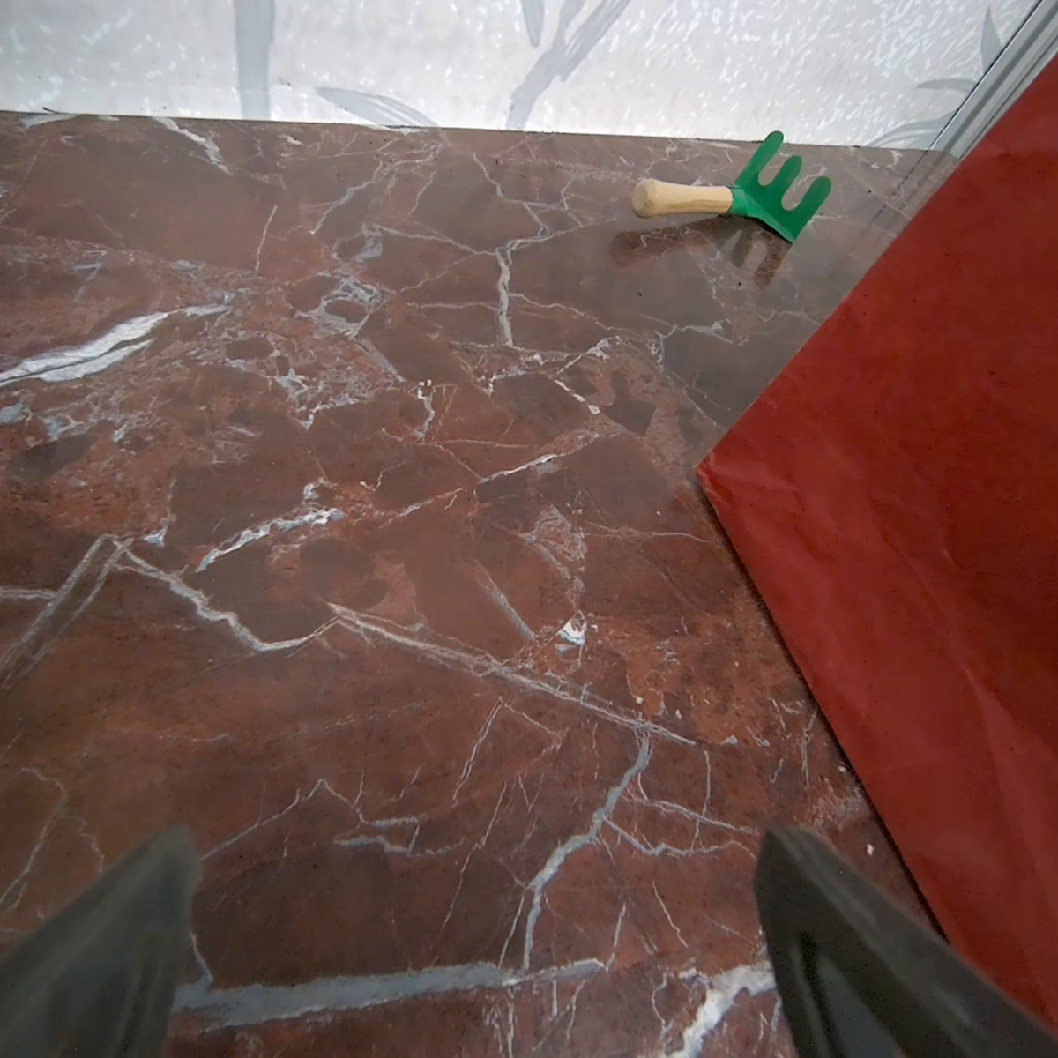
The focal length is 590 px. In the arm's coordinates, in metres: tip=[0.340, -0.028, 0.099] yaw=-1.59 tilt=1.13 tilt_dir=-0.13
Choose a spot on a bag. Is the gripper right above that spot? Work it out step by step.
Bag: at (1051, 550)
Spot straight below the gripper: (404, 922)
Gap right in the image ≈ 0.164 m
Gap up in the image ≈ 0.076 m
Image right, in the arm's axes = (cos(yaw), sin(yaw)) = (cos(-1.59), sin(-1.59)) = (-0.019, -1.000)
Image up, in the arm's axes = (-sin(yaw), cos(yaw)) = (1.000, -0.019)
Move = gap right * image right + gap up * image up = 0.164 * (-0.019, -1.000) + 0.076 * (1.000, -0.019) = (0.073, -0.165) m
Goal = tip + move = (0.340, -0.028) + (0.073, -0.165) = (0.413, -0.193) m
Length of the move = sqrt(0.073^2 + (-0.165)^2) = 0.180 m
Lined up (within 0.02 m)? 0.180 >= 0.02, so no
